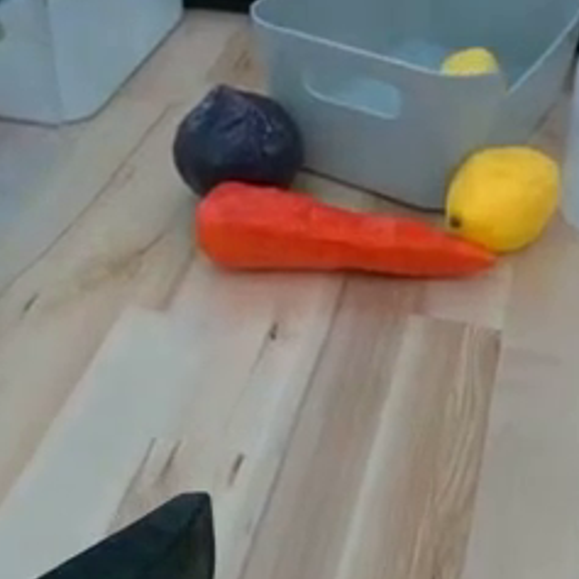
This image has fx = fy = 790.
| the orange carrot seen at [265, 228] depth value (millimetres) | 370 |
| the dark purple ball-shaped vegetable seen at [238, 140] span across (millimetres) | 63 |
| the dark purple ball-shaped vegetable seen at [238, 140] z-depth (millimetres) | 386 |
